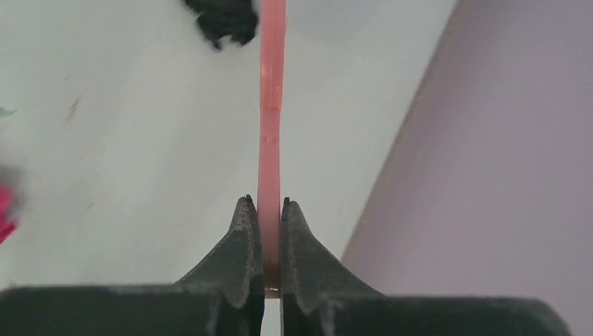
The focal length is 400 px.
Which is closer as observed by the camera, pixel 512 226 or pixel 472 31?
pixel 512 226

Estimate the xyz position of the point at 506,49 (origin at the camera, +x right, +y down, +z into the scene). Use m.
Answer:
(0.216, -0.122, 0.417)

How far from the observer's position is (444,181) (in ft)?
1.456

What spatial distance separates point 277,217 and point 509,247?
0.325 metres

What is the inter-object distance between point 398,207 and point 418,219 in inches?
1.13

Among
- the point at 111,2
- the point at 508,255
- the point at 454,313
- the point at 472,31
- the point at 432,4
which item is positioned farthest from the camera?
the point at 472,31

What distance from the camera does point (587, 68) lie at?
13.83 inches

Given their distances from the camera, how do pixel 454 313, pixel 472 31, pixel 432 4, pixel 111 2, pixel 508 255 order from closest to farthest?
1. pixel 454 313
2. pixel 111 2
3. pixel 508 255
4. pixel 432 4
5. pixel 472 31

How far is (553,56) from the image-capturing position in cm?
37.8

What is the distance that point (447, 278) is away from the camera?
1.366 feet

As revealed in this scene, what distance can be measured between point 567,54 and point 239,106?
0.990 ft

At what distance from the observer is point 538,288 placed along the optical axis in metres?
0.345

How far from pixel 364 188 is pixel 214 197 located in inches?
6.94

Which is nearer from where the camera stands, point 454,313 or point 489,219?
point 454,313

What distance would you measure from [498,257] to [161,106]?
1.092 ft

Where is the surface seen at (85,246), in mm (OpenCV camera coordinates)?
(-187, 70, 345)

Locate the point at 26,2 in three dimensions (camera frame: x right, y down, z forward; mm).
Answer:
(-189, -116, 265)

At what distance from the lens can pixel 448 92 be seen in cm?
45.6

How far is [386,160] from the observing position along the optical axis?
1.526ft

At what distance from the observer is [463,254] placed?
0.407 meters

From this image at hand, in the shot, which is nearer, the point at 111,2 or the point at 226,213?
the point at 111,2

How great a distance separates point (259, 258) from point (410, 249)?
401 millimetres

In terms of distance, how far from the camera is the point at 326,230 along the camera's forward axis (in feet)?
1.514
